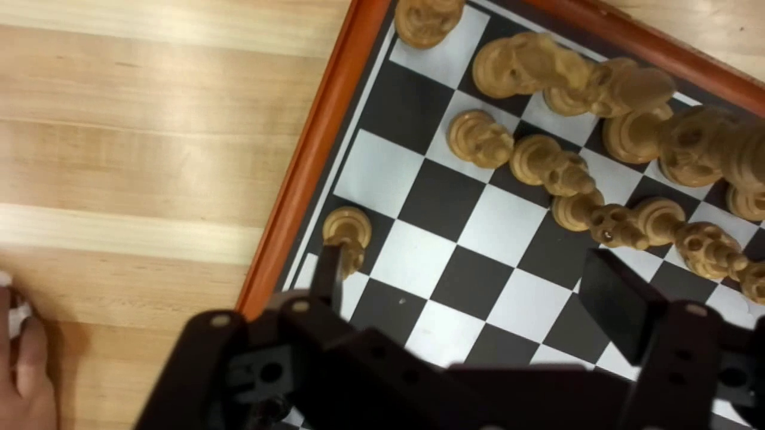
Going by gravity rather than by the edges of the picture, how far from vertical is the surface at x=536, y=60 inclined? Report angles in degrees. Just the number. 2
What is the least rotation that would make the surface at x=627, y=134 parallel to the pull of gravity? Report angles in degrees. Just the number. 60
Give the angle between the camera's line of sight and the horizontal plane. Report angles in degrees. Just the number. 74
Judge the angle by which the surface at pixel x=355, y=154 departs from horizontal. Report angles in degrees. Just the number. 1
